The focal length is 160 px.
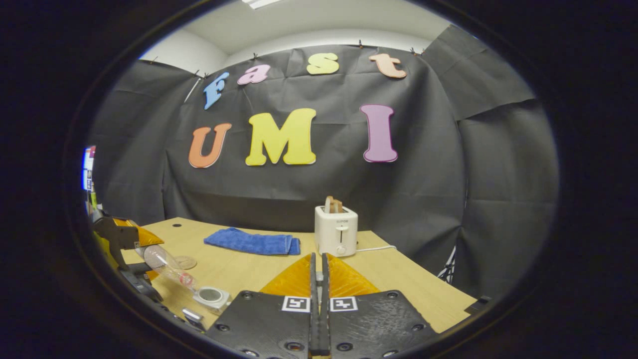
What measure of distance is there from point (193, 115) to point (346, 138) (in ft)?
3.232

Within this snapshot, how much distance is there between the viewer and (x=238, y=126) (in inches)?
29.50

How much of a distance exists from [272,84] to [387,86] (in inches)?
24.13

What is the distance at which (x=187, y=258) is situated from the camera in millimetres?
360

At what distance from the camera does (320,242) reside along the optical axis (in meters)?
0.516

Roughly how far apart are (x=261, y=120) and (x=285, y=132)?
164 millimetres

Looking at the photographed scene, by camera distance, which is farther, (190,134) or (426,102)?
(190,134)

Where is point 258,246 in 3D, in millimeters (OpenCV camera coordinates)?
(-213, 215, 551)

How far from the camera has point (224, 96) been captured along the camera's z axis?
28.89 inches

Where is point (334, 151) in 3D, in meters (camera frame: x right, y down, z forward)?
(0.080, -0.212, 0.693)

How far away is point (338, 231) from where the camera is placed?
479mm

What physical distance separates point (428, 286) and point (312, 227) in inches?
23.15

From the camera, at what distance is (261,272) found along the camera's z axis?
389 mm

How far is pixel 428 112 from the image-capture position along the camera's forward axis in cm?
55.3

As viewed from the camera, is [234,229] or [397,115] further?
[234,229]

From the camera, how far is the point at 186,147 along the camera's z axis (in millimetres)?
731

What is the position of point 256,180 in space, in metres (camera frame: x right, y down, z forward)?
(-0.286, -0.078, 0.753)

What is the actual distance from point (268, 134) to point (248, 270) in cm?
67.3

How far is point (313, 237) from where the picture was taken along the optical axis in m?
0.728

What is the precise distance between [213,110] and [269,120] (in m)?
0.448
